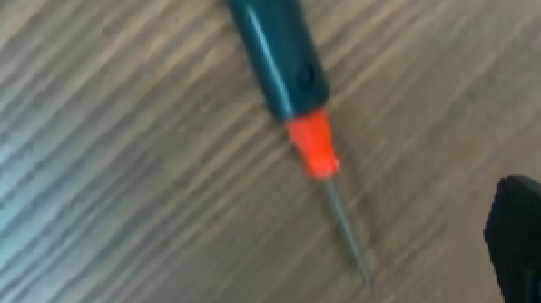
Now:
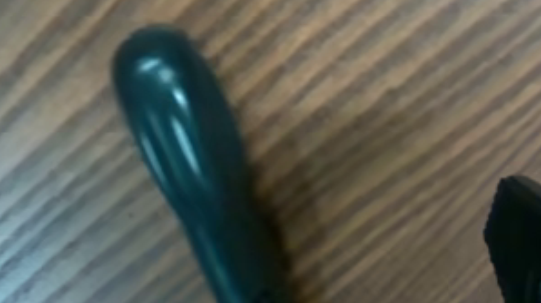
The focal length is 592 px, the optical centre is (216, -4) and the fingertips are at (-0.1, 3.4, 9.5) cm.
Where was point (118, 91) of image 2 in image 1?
out of view
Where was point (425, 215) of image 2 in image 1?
[440, 6]
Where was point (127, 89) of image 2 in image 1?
out of view
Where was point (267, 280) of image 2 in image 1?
[305, 56]
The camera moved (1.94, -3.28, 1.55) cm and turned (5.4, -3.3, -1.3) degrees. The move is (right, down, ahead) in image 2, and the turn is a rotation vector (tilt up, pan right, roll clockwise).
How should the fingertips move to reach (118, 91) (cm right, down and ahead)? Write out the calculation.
Match in image 1: out of view, so can't triangulate
Depth by eye ≈ 12.0 cm
Right of the camera = (x - centre x) · depth / focal length = (118 - 216) · 12.0 / 592 = -2.0 cm
Down from the camera = (y - centre y) · depth / focal length = (91 - (-4)) · 12.0 / 592 = 1.9 cm
From the fingertips = (right, down, depth) - fingertips = (-2.0, 1.9, 12.0) - (-0.1, 3.4, 9.5) = (-1.9, -1.5, 2.5) cm
Between the fingers? no
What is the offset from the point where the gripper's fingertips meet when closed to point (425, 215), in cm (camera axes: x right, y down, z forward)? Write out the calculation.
Match in image 1: (440, 6)
Lens distortion: small
Without the rotation = (440, 6) rotated by (-5.4, 3.3, 1.3) degrees = (481, 69)
Parallax in y = 69 - 215 = -146 px
Pixels from centre = 69 - (-4) = 73 px
Depth = (focal length · move down - pixels from centre · move ahead) / parallax = (592 · (-3.28) - 73 · 1.55) / (-146) = (-1941.76 - 113.15) / (-146) = -2054.91 / (-146) = 14.1 cm
Right of the camera = (x - centre x) · depth / focal length = (425 - 216) · 14.1 / 592 = 5.0 cm
Down from the camera = (y - centre y) · depth / focal length = (215 - (-4)) · 14.1 / 592 = 5.2 cm
From the fingertips = (right, down, depth) - fingertips = (5.0, 5.2, 14.1) - (-0.1, 3.4, 9.5) = (5.1, 1.8, 4.6) cm
Between the fingers? no
